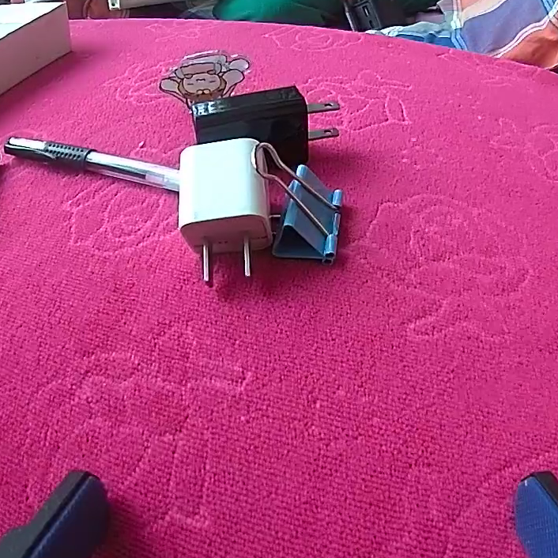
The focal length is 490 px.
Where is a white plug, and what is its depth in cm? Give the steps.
Pixel: (225, 213)
Edges: (178, 217), (269, 204)
Size in pixels = sqrt((269 - 178)**2 + (217 - 204)**2) = 92 px
Physical size ~ 2.7 cm
Distance from the camera = focal length * physical size / size in pixels = 490 * 2.7 / 92 = 14.4 cm
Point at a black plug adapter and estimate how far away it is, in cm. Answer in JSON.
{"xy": [273, 117], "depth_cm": 16.9}
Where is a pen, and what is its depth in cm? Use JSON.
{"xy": [71, 156], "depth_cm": 18.9}
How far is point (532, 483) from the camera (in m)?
0.102
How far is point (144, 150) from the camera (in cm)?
20.2
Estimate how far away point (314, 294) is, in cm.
15.1
